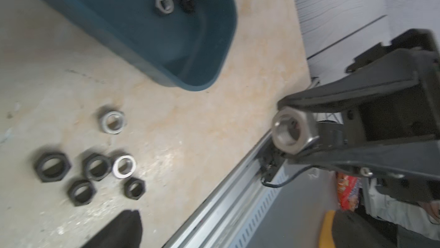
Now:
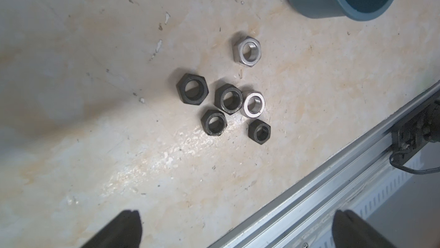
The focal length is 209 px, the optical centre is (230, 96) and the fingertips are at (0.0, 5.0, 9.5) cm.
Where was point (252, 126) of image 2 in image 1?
[126, 185]
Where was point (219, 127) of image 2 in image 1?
[87, 196]
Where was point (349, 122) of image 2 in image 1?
[222, 158]
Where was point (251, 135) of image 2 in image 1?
[126, 193]
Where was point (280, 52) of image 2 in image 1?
[147, 116]
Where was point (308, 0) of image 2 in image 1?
[159, 78]
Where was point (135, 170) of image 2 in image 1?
out of view
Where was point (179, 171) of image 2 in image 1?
out of view
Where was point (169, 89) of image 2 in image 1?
[24, 173]
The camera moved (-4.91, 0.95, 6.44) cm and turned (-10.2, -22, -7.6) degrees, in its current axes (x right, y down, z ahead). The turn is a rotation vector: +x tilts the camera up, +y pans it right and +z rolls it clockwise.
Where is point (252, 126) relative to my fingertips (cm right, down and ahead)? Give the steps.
Same point in image 1: (126, 185)
Lens distortion: small
Without the rotation = (126, 185) rotated by (10.2, 22, 7.6) degrees = (210, 129)
Parallax in x = 210 − 252 = -42 px
Pixels from centre = 210 − 230 = -20 px
Depth = (focal length × move right − pixels from centre × move ahead) ÷ parallax = (209 × (-4.91) − (-20) × 6.44) ÷ (-42) = (-1026.19 − (-128.8)) ÷ (-42) = -897.39 ÷ (-42) = 21.4 cm
Right of the camera ≈ 2.3 cm
Down from the camera ≈ 2.8 cm
Offset = (right, down, depth) − fingertips = (2.3, 2.8, 21.4) − (0.0, 5.0, 9.5) = (2.3, -2.2, 11.9) cm
Between the fingers? no
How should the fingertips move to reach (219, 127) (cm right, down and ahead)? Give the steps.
Same point in image 1: (87, 196)
Lens distortion: small
Without the rotation = (87, 196) rotated by (10.2, 22, 7.6) degrees = (181, 131)
Parallax in x = 181 − 219 = -38 px
Pixels from centre = 181 − 230 = -49 px
Depth = (focal length × move right − pixels from centre × move ahead) ÷ parallax = (209 × (-4.91) − (-49) × 6.44) ÷ (-38) = (-1026.19 − (-315.56)) ÷ (-38) = -710.63 ÷ (-38) = 18.7 cm
Right of the camera ≈ -1.0 cm
Down from the camera ≈ 2.6 cm
Offset = (right, down, depth) − fingertips = (-1.0, 2.6, 18.7) − (0.0, 5.0, 9.5) = (-1.0, -2.4, 9.2) cm
Between the fingers? no
